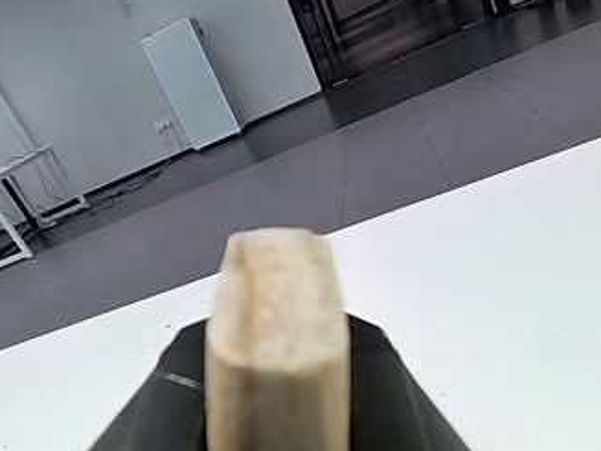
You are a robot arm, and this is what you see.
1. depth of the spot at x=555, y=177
It's about 38.7 centimeters away.
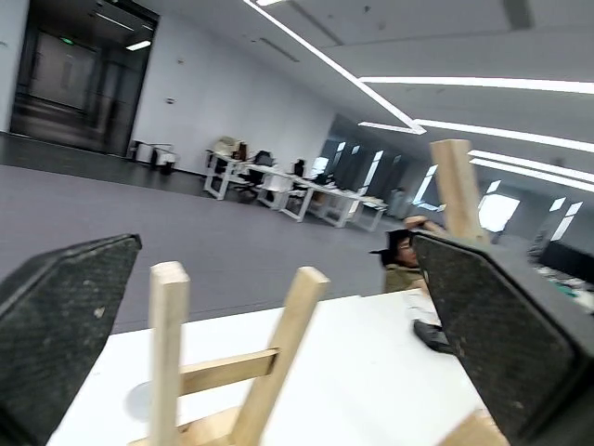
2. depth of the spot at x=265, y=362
It's about 26.3 centimeters away.
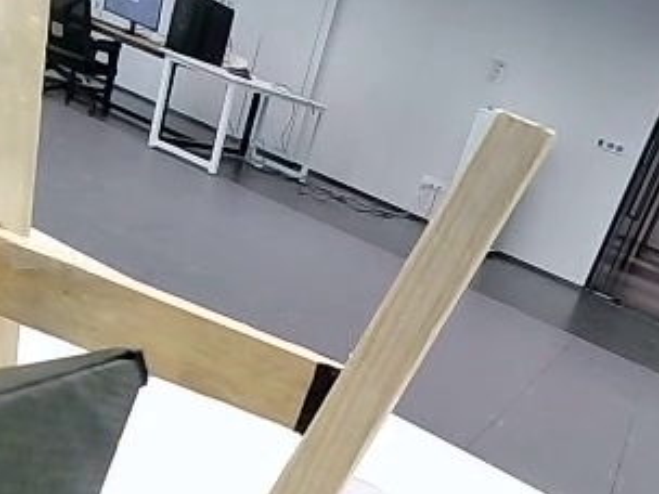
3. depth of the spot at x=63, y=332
It's about 22.5 centimeters away.
